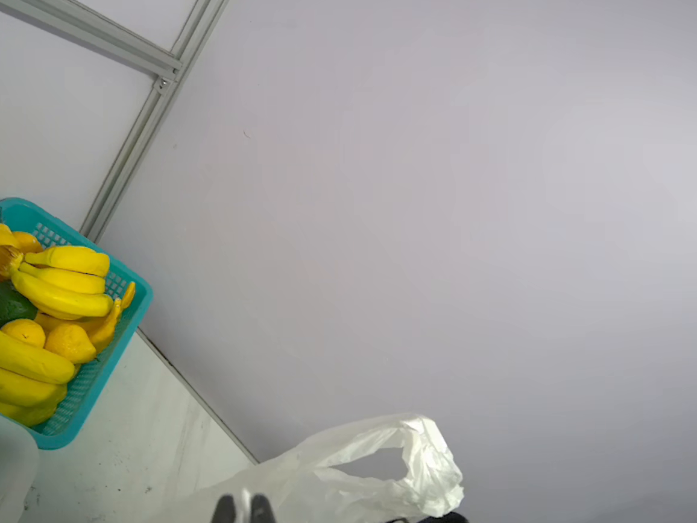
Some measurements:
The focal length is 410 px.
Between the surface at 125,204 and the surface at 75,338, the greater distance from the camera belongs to the surface at 125,204.
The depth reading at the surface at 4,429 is 31 cm.
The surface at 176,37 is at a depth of 64 cm.
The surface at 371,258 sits 67 cm from the camera.
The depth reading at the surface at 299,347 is 71 cm.
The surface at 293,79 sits 65 cm from the camera.
